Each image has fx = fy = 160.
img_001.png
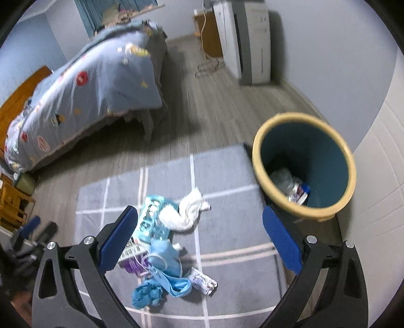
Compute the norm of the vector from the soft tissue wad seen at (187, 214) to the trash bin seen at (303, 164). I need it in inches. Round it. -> 16 inches
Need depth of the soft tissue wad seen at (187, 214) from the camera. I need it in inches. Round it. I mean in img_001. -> 11 inches
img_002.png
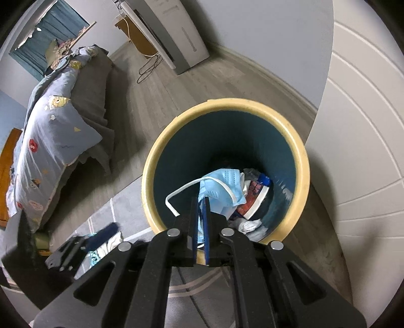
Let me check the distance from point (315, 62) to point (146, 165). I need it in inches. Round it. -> 18 inches
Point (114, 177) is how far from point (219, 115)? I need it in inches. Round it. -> 26 inches
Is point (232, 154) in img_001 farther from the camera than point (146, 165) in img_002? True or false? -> true
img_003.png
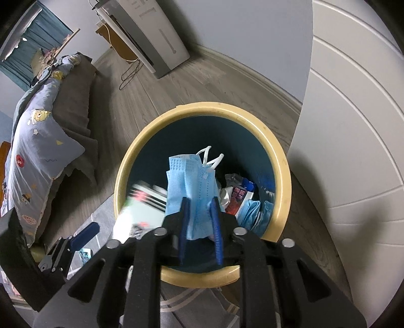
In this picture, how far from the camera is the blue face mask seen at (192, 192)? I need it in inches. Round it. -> 5 inches
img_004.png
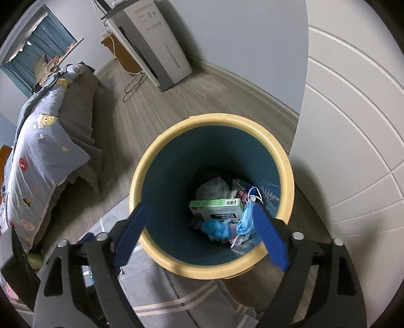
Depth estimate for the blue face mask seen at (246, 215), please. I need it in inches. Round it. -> 12 inches
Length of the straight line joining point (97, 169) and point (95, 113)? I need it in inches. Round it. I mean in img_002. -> 13 inches
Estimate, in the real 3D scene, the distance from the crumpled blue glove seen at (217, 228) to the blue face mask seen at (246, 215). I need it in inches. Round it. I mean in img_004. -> 3 inches
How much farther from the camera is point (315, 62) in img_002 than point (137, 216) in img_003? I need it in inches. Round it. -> 2 inches
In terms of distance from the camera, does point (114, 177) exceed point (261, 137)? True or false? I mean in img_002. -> true
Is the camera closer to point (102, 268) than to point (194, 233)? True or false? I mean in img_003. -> true
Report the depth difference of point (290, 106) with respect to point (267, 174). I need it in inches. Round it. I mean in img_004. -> 6 inches
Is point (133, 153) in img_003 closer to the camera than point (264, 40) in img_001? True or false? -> true
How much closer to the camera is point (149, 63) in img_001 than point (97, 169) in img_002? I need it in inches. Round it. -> 11 inches
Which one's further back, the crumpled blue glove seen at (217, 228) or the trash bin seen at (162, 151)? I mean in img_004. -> the crumpled blue glove
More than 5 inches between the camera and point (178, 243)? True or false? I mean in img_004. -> true
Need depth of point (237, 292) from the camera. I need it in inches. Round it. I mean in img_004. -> 13 inches
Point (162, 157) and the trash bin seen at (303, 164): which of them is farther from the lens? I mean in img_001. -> point (162, 157)
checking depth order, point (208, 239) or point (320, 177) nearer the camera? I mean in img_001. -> point (208, 239)
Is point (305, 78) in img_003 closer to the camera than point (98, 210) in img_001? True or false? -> true
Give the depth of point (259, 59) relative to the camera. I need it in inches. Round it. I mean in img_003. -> 15 inches
